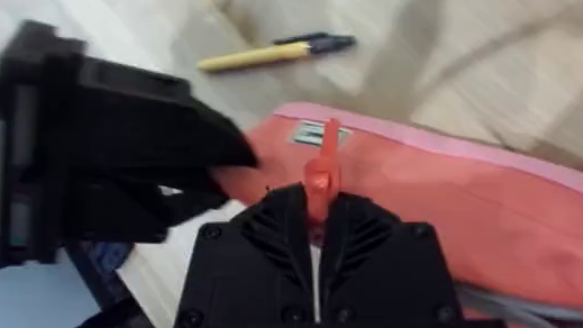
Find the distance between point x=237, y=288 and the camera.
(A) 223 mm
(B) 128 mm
B
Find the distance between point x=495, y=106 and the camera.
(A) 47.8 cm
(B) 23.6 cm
B
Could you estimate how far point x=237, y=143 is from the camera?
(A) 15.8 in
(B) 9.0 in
B
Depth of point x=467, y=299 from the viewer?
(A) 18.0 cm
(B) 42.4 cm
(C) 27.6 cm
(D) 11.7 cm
A
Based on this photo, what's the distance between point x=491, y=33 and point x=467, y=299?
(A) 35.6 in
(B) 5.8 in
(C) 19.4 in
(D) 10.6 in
B
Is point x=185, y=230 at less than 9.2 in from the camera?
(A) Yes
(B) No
B
